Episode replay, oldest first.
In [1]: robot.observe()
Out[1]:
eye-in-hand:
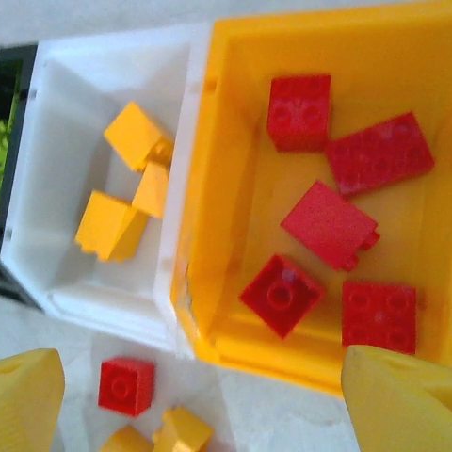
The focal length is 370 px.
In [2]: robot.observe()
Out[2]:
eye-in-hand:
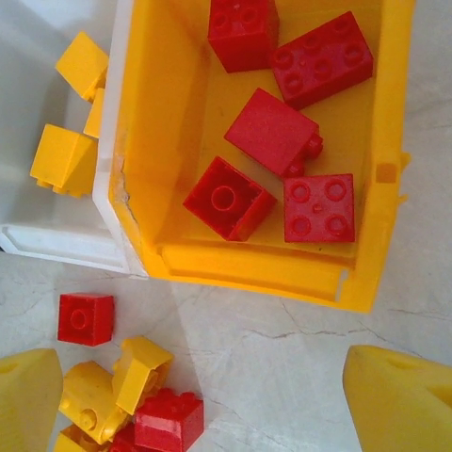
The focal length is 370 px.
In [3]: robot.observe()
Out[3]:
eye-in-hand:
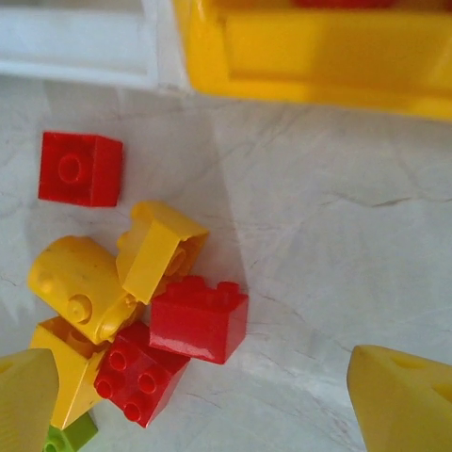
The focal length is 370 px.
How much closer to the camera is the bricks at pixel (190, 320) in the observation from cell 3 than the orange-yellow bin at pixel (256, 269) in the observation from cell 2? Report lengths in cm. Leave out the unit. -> 4.5
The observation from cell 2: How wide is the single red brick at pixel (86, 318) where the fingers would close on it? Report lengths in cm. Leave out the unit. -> 3.8
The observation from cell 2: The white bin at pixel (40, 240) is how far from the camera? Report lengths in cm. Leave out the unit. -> 24.1
